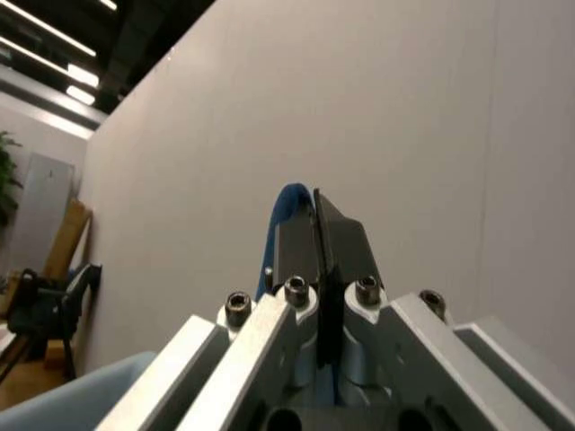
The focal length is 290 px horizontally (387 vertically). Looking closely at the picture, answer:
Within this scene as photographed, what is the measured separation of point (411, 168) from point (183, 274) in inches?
40.40

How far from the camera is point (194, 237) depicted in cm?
129.5

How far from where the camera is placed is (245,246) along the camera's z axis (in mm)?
1011

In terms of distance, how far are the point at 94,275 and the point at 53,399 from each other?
148.3 cm

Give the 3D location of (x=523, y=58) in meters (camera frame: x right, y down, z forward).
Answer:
(0.427, -0.214, 0.517)

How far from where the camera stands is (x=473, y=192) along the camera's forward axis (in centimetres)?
53.5

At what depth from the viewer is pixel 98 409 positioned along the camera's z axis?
1.071 m

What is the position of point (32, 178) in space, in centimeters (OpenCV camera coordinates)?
(-293.8, -34.7, 336.2)

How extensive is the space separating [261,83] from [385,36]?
0.524 metres

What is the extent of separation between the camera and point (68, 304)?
2.075 metres

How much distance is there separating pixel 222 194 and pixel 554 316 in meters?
1.019

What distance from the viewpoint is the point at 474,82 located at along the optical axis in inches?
22.38

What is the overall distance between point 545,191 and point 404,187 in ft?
0.770

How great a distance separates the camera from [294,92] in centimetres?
97.4

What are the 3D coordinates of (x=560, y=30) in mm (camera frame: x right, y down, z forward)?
(463, -237, 487)

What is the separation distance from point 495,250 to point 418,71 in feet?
1.115

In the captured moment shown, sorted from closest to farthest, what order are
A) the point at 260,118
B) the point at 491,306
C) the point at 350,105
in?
the point at 491,306
the point at 350,105
the point at 260,118

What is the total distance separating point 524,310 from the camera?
1.489 feet

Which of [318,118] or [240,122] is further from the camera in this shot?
[240,122]

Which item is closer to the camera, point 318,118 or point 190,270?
point 318,118

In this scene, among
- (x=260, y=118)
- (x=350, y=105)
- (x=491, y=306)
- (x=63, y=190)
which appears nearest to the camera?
(x=491, y=306)

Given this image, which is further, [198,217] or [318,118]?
[198,217]

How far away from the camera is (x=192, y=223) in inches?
52.65
